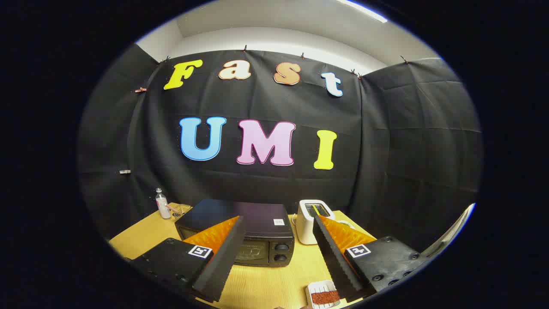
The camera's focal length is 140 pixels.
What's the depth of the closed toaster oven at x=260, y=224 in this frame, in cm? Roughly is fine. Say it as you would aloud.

Thirty-three centimetres

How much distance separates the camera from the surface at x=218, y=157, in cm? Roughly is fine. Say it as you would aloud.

Eighty centimetres

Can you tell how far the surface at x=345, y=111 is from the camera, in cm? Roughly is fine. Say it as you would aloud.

Ninety-six centimetres

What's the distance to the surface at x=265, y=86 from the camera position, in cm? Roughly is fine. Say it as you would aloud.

Eighty-one centimetres

